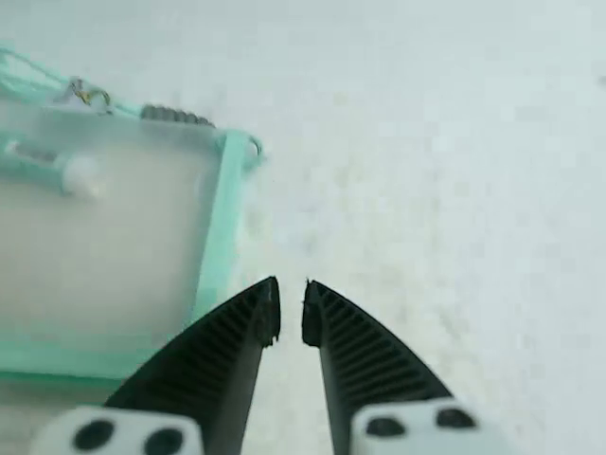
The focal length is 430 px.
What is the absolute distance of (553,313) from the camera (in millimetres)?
215

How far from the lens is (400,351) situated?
9.9 cm

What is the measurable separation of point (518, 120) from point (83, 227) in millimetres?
273

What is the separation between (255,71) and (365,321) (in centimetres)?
22.0

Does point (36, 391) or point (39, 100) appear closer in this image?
point (36, 391)

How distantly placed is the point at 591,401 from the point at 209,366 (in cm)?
18.6

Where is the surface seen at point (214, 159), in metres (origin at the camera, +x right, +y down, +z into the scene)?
(-0.055, -0.038, 0.239)

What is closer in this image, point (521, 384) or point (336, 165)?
point (521, 384)

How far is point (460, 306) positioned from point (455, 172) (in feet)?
0.285

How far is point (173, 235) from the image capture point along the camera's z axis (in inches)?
8.31

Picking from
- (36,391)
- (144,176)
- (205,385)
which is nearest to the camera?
(205,385)

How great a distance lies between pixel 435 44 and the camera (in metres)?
0.325

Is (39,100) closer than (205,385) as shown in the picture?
No

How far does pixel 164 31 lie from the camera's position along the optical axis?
0.294 m

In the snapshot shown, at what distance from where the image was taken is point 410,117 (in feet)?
0.914

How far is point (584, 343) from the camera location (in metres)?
0.209

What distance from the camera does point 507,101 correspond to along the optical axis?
299 millimetres

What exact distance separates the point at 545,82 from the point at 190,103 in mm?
255

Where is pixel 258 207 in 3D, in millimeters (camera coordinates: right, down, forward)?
(-29, -11, 226)

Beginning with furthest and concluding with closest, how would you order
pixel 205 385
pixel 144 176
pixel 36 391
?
pixel 144 176 → pixel 36 391 → pixel 205 385

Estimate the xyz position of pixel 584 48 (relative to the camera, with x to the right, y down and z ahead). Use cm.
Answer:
(22.3, -14.6, 34.9)

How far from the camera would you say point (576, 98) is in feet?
1.022

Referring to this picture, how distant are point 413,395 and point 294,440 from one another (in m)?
0.102
